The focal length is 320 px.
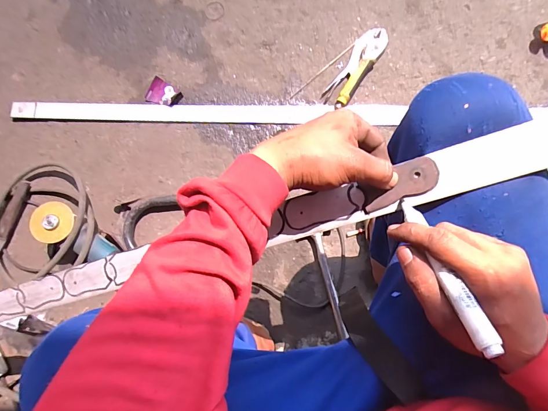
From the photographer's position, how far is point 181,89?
0.728 m

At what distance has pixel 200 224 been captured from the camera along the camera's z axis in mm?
225

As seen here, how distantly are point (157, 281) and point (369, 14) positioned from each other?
30.34 inches

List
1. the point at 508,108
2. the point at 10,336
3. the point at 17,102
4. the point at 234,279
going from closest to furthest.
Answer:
the point at 234,279 → the point at 508,108 → the point at 10,336 → the point at 17,102

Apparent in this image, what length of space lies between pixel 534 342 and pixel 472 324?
0.195 ft

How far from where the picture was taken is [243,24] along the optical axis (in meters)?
0.736

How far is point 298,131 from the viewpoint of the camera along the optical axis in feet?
0.838

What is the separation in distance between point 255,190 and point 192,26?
2.166ft

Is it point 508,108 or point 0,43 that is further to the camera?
point 0,43

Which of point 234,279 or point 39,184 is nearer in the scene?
point 234,279

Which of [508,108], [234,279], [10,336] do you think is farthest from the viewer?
[10,336]

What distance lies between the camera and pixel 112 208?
0.709 metres

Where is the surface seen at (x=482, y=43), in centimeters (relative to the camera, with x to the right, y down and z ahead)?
(46.3, -36.1, 71.8)

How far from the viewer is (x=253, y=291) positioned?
0.693 meters

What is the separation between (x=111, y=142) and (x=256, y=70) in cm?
36.4

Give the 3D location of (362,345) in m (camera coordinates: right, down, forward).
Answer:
(0.087, 0.138, 0.320)

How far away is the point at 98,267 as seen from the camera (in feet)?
1.201

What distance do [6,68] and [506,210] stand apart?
954 millimetres

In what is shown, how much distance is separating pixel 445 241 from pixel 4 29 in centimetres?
97.4

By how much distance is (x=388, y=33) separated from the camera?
0.725 meters

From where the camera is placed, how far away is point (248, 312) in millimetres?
690

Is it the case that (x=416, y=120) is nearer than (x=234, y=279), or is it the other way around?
(x=234, y=279)

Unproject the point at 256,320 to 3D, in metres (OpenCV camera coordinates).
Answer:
(-0.038, 0.246, 0.689)
